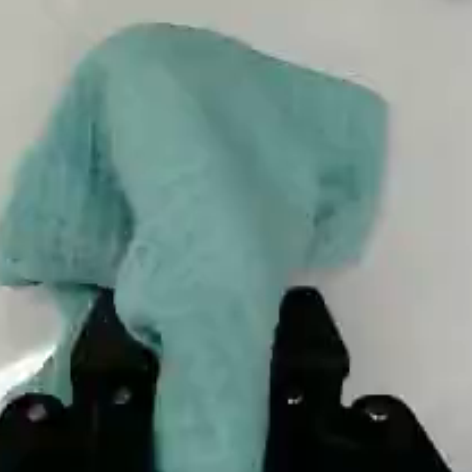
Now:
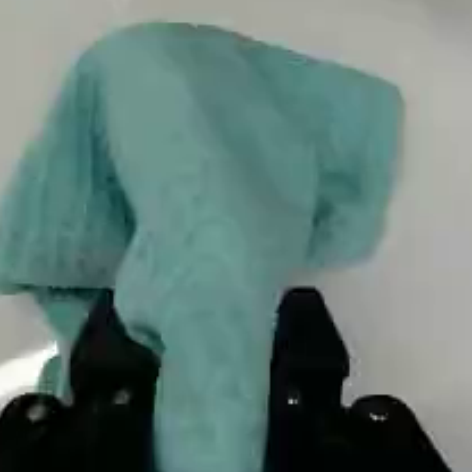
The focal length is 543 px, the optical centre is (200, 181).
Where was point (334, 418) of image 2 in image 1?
on the gripper
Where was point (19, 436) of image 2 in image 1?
on the gripper
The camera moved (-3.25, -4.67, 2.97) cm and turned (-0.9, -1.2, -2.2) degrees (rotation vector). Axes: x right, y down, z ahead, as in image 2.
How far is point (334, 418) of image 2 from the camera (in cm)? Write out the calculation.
In image 1: it moves with the camera, so can't triangulate
Estimated depth ≈ 11.8 cm
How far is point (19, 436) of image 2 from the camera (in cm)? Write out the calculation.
In image 1: it moves with the camera, so can't triangulate
Estimated depth ≈ 11.7 cm
